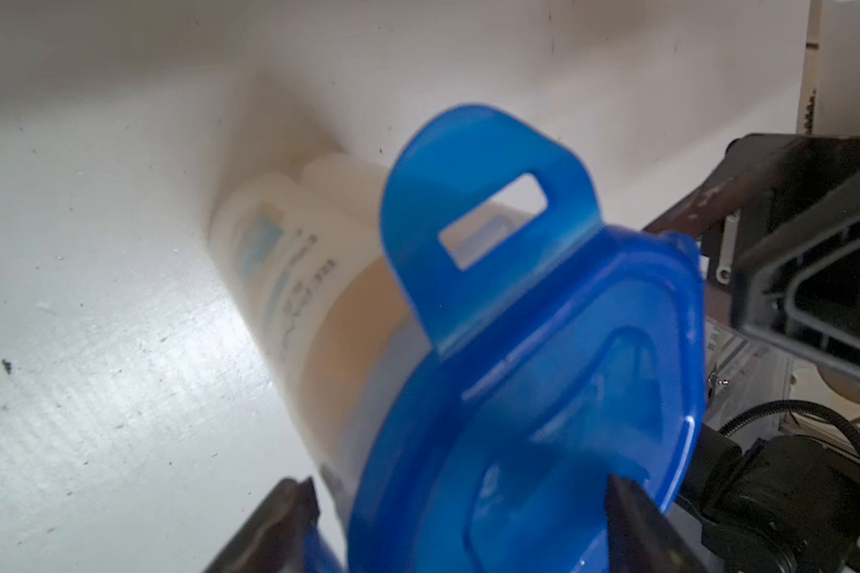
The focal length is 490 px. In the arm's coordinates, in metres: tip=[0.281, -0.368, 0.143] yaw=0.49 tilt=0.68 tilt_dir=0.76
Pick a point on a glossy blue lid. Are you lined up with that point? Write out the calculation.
Glossy blue lid: pixel (553, 396)
Going straight down, the gripper lands at: (255, 283)
Error right in the image ≈ 0.011 m
Error up in the image ≈ 0.025 m (measured parallel to the ground, though from here the point appears below the landing spot)
Image right, in the arm's axes = (cos(yaw), sin(yaw)) = (cos(0.49), sin(0.49)) = (0.882, 0.471)
Image up, in the arm's axes = (-sin(yaw), cos(yaw)) = (-0.471, 0.882)
Move = error right * image right + error up * image up = 0.011 * (0.882, 0.471) + 0.025 * (-0.471, 0.882) = (-0.002, 0.027) m
New position = tip + move = (0.281, -0.368) + (-0.002, 0.027) = (0.279, -0.341) m
Length of the move = sqrt((-0.002)^2 + 0.027^2) = 0.027 m
Lined up (within 0.02 m)? 0.027 >= 0.02, so no
